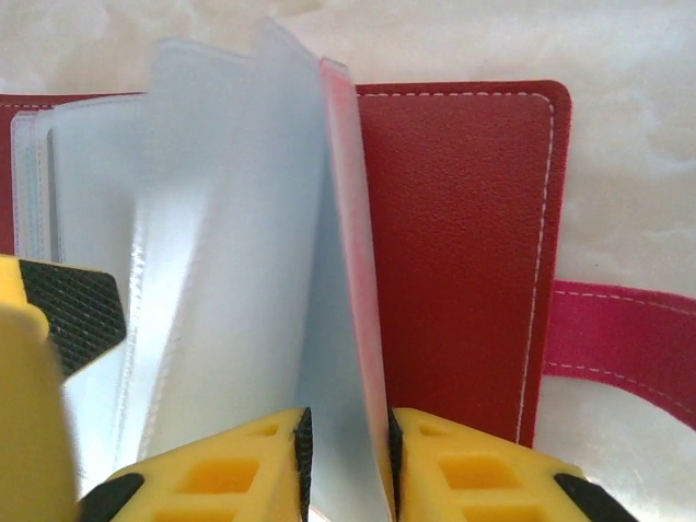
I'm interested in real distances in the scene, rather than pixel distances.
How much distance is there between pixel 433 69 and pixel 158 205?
0.261 ft

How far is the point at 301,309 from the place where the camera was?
3.97 inches

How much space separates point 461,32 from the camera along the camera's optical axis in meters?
0.097

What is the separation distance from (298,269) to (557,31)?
0.253 feet

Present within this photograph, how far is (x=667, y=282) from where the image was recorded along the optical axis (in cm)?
9.0

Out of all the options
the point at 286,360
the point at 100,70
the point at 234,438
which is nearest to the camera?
the point at 234,438

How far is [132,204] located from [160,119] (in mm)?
24

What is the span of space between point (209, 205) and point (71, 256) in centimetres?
5.1

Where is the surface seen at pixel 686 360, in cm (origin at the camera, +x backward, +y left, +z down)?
(-8.7, -7.0, 2.0)

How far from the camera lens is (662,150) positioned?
0.290 feet

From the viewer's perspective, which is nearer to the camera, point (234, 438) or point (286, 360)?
point (234, 438)

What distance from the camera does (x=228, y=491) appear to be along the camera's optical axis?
68 millimetres

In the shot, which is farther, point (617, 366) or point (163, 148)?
point (163, 148)

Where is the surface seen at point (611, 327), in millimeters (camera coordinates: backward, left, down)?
(-92, -57, 14)

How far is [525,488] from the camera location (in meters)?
0.060

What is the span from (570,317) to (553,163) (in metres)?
0.034

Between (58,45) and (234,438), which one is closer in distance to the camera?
(234,438)

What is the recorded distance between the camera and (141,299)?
0.119 m

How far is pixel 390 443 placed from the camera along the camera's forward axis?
0.289ft

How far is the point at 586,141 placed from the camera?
0.302 feet

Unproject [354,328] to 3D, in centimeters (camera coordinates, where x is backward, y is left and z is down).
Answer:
(-9.5, -0.1, 1.5)

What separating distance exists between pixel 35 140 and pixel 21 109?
1.2cm

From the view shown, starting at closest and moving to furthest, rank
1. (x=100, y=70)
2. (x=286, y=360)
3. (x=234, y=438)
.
(x=234, y=438), (x=286, y=360), (x=100, y=70)
